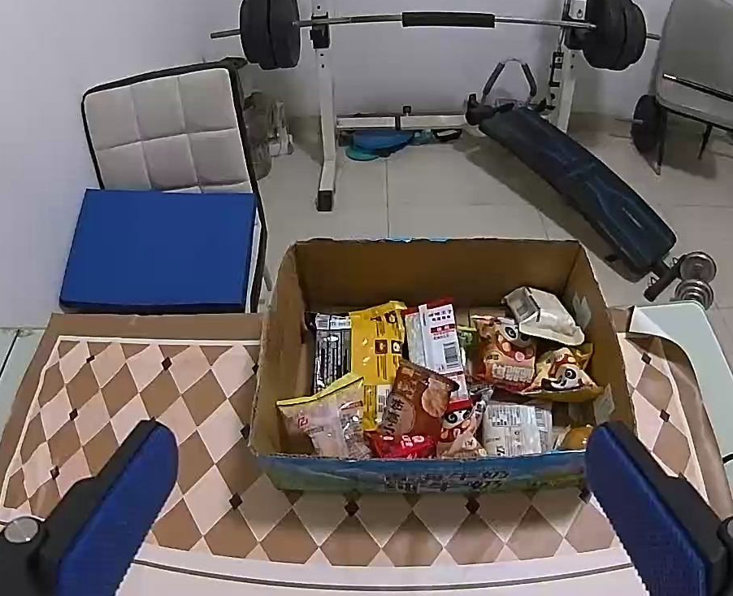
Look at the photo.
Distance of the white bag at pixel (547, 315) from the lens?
About 50.5 centimetres
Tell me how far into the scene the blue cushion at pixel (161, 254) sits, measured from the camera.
About 100.9 centimetres
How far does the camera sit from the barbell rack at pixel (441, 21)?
About 157.3 centimetres
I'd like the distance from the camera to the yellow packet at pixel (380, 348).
About 53.7 centimetres
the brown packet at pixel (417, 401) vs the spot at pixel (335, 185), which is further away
The spot at pixel (335, 185)
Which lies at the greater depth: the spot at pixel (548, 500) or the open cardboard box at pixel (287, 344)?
The open cardboard box at pixel (287, 344)
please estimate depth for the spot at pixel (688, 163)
About 207.3 centimetres
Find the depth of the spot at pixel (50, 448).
About 50.7 centimetres
